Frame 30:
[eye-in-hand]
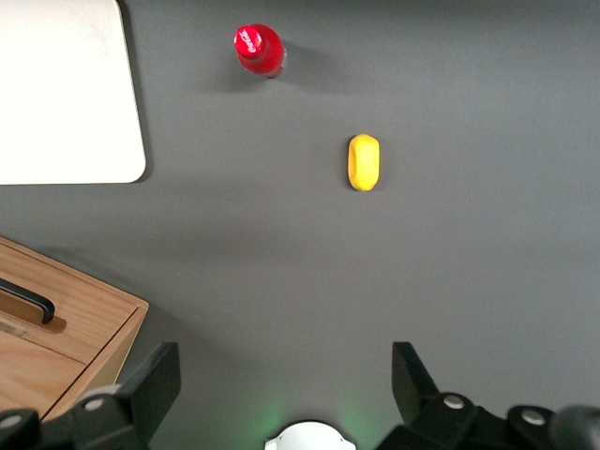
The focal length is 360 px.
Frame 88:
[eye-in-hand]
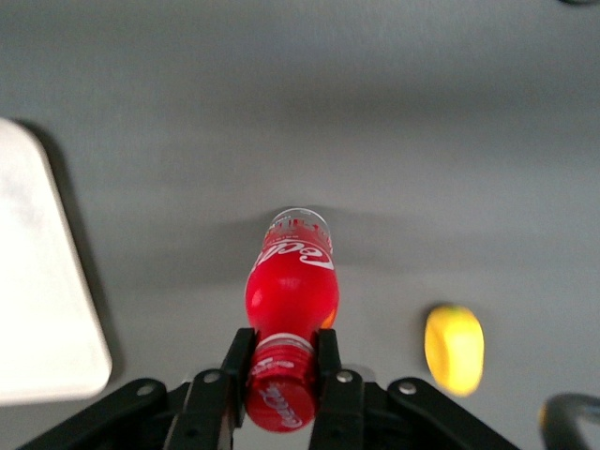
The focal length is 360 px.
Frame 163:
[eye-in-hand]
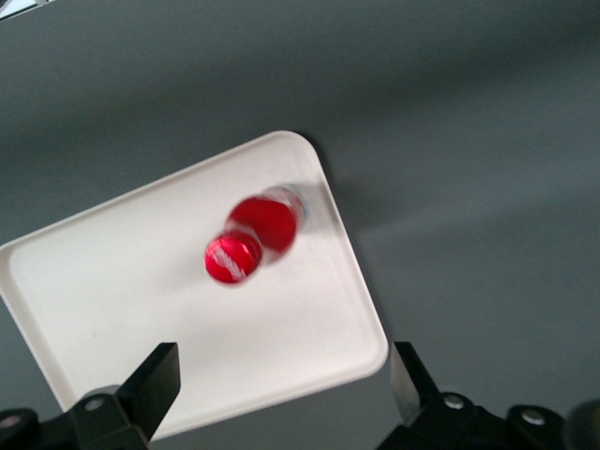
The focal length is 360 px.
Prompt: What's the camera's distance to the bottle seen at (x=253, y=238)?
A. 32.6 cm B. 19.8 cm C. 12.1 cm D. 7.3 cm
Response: B

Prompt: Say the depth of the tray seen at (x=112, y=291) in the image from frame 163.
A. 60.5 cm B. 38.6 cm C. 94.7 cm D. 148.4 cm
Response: B

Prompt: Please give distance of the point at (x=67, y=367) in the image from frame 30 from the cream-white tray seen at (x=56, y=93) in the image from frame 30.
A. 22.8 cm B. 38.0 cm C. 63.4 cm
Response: B

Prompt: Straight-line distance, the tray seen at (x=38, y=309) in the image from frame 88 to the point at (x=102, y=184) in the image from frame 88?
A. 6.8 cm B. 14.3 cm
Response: B

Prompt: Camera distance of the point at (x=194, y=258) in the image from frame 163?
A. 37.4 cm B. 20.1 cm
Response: A

